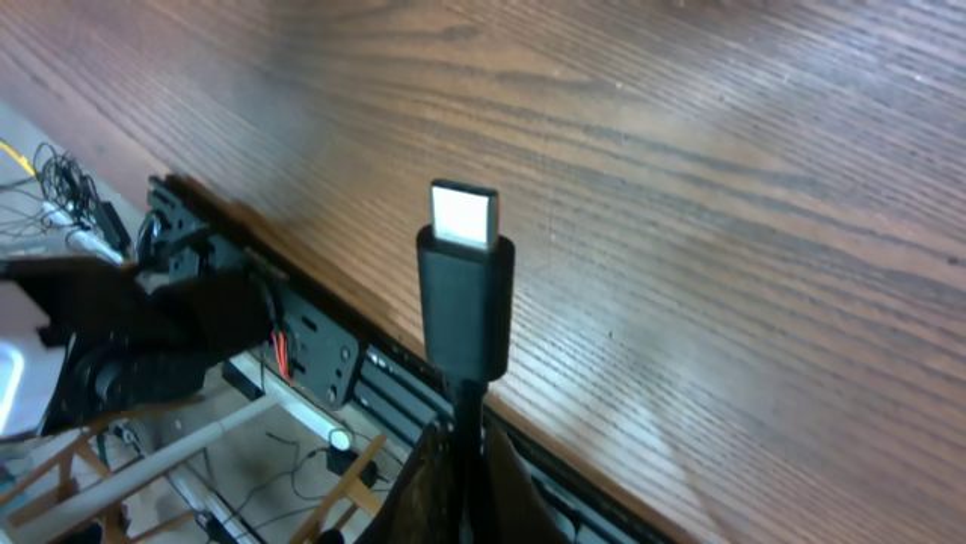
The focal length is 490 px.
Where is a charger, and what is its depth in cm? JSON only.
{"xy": [464, 309], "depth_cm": 8.0}
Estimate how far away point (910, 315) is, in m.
0.201
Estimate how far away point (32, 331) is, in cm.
21.4
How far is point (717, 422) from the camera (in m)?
0.251
